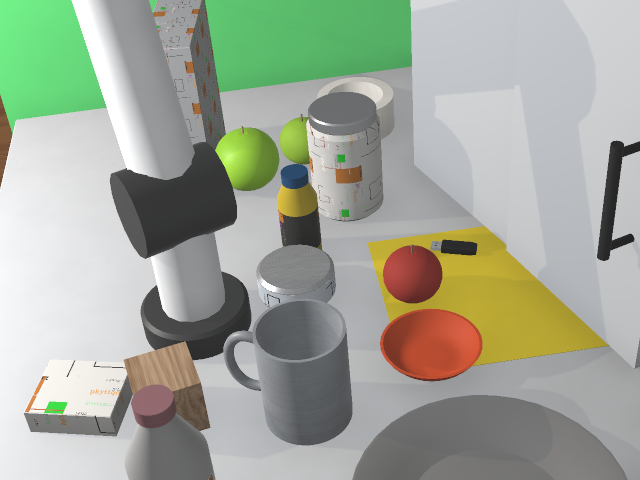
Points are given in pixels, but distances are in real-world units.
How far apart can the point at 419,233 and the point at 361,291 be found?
0.401 feet

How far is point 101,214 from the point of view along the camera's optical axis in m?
1.221

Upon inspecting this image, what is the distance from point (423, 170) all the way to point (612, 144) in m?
0.453

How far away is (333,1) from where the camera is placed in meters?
1.396

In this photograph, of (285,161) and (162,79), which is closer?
(162,79)

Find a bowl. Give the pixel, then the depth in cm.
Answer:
[431,344], 98.2 cm

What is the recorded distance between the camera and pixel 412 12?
44.36 inches

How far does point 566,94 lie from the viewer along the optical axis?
2.932 feet

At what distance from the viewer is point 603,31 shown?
2.678ft

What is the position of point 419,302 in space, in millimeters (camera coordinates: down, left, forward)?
(66, -105, 1026)

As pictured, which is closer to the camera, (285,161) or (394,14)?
(285,161)

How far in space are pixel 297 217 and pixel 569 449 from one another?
0.390 metres

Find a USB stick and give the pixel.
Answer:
[455,247]

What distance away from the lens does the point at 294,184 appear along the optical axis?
3.459 feet

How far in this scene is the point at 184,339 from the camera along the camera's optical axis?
0.975 meters

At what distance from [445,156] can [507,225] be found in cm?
13.0

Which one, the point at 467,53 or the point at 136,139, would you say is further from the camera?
the point at 467,53

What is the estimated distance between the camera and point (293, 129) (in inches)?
49.00

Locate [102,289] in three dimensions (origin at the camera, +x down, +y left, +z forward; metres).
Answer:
(0.056, 0.247, 1.101)
